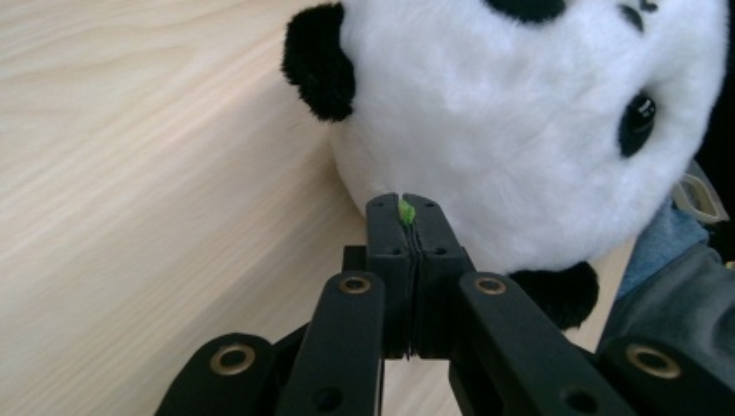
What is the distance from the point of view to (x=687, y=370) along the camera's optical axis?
2.10 inches

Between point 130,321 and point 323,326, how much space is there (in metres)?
0.097

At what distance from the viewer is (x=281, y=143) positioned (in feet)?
0.555

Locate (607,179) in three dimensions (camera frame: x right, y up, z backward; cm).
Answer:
(8.0, 0.9, -12.4)

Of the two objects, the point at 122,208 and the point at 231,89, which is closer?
the point at 122,208

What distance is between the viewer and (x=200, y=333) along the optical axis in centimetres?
12.9

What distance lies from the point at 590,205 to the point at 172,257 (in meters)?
0.147

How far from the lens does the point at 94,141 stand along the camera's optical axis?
0.142 meters

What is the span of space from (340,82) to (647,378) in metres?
0.102

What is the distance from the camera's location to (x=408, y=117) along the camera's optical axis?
11.6 cm

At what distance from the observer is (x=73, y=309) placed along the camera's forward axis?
0.392ft

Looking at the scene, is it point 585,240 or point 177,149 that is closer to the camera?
point 585,240

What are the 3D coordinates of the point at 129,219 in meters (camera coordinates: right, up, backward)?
(-0.086, -0.004, -0.135)

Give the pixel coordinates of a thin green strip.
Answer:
(404, 210)

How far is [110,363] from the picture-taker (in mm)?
117

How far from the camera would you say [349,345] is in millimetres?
56

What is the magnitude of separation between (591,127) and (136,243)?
15.7 centimetres

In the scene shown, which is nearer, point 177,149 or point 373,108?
point 373,108
